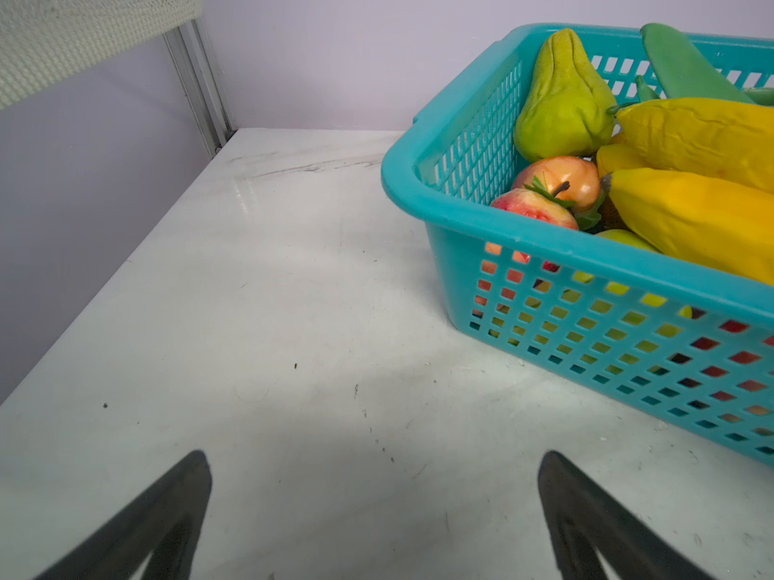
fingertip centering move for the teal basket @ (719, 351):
12.2 cm right and 1.7 cm up.
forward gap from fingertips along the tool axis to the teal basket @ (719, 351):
3.0 cm.
